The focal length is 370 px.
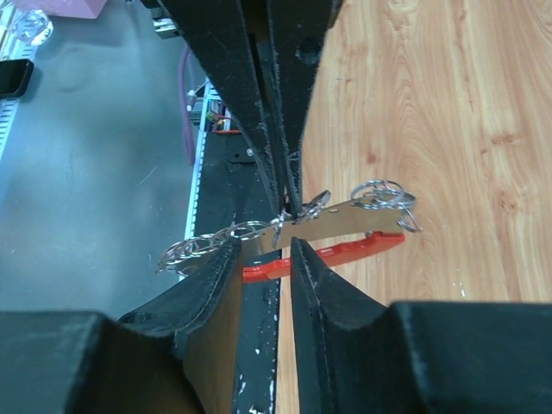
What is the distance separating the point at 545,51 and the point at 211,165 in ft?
1.61

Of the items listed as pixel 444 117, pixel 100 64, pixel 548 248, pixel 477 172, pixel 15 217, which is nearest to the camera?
pixel 548 248

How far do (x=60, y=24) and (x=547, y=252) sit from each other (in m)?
0.85

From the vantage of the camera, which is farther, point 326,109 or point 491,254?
point 326,109

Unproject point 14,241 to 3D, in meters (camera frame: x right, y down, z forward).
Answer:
(-0.386, 0.052, 0.531)

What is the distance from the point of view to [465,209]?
0.46m

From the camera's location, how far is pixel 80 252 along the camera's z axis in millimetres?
510

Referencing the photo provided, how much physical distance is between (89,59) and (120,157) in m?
0.22

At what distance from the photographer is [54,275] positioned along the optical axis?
1.654 ft

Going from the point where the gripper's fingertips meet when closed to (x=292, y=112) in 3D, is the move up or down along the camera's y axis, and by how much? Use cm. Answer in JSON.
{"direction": "up", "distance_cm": 5.0}

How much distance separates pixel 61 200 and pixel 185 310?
555 mm

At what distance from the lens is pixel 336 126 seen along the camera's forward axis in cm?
52.3

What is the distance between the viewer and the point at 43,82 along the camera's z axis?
62.9 centimetres

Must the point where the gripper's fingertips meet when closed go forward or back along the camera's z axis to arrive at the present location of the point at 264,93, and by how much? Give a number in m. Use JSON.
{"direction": "back", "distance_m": 0.025}

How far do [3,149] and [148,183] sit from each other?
279 millimetres

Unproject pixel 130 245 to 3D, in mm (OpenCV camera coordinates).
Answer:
(-200, 53, 502)

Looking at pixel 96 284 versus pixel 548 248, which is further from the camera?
pixel 96 284

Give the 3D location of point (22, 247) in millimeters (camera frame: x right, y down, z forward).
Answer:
(-369, 60, 526)

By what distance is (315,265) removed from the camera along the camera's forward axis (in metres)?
0.11

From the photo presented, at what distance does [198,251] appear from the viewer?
21.0cm

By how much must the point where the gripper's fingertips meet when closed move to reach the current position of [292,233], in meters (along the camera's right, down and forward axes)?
(0.018, -0.005, 0.024)

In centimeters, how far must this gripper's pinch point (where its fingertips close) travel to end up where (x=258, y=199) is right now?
34.8

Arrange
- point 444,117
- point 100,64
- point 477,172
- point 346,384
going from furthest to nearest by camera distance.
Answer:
1. point 100,64
2. point 444,117
3. point 477,172
4. point 346,384

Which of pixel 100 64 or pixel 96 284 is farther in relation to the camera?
pixel 100 64

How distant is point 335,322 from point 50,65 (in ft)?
2.48

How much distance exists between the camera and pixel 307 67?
0.12 metres

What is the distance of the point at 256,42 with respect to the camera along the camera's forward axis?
0.364 ft
